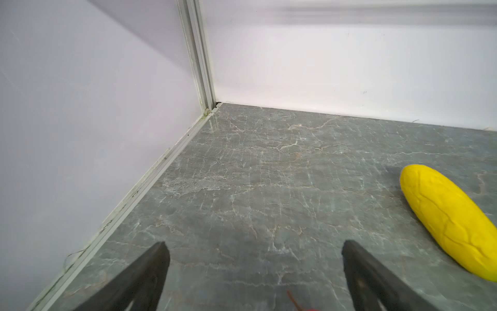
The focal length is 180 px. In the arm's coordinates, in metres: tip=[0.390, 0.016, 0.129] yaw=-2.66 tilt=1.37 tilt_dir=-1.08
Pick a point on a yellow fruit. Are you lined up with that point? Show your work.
Yellow fruit: at (451, 216)
Spot straight below the gripper: below the image
Gap right in the image: about 0.212 m
Gap up in the image: about 0.061 m
Image right, in the arm's axes = (cos(yaw), sin(yaw)) = (cos(-2.66), sin(-2.66)) = (-0.886, -0.463)
Image up, in the arm's axes = (-sin(yaw), cos(yaw)) = (0.463, -0.886)
Move = gap right * image right + gap up * image up = 0.212 * (-0.886, -0.463) + 0.061 * (0.463, -0.886) = (-0.160, -0.152) m
New position = tip + move = (0.390, 0.016) + (-0.160, -0.152) = (0.230, -0.136) m
Distance to move = sqrt((-0.160)^2 + (-0.152)^2) = 0.221 m
Lined up (within 0.02 m)? 0.221 >= 0.02, so no
